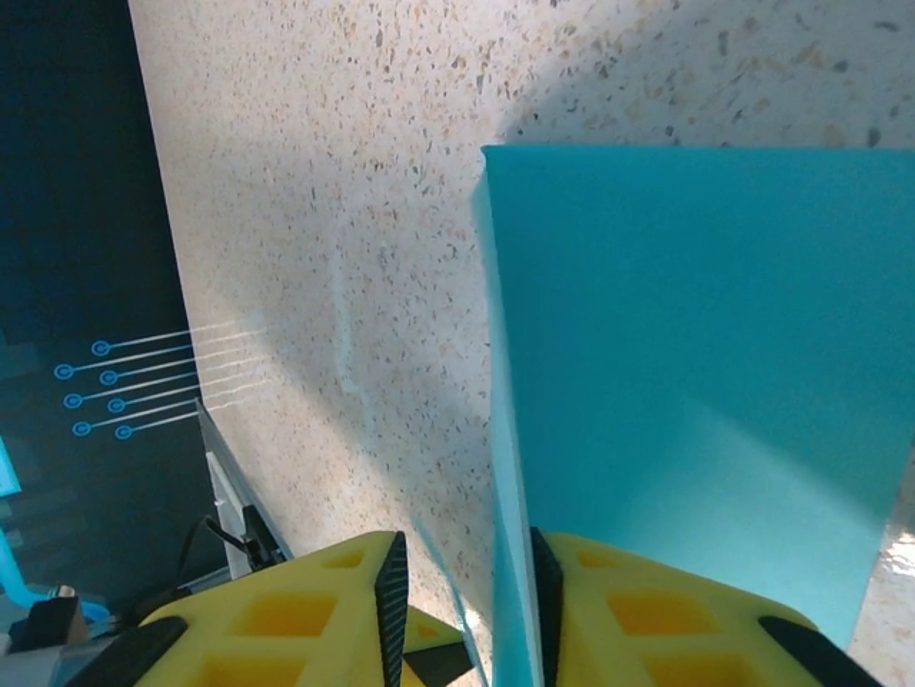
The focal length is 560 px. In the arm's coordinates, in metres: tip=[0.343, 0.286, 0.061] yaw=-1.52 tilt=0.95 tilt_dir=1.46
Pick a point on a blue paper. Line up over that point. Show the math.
Blue paper: at (704, 307)
Spot straight below the gripper: (654, 462)
Gap right in the picture ≈ 0.007 m
Gap up in the picture ≈ 0.037 m
Picture right, in the arm's axes = (cos(yaw), sin(yaw)) = (cos(-1.52), sin(-1.52)) = (0.051, -0.999)
Picture up, in the arm's axes = (-sin(yaw), cos(yaw)) = (0.999, 0.051)
Move = gap right · picture right + gap up · picture up = 0.007 · (0.051, -0.999) + 0.037 · (0.999, 0.051) = (0.037, -0.005) m
New position = tip + move = (0.343, 0.286) + (0.037, -0.005) = (0.380, 0.281) m
Distance to move = √(0.037² + (-0.005)²) = 0.037 m
Lined up to begin with (within 0.02 m)? 0.037 ≥ 0.02, so no
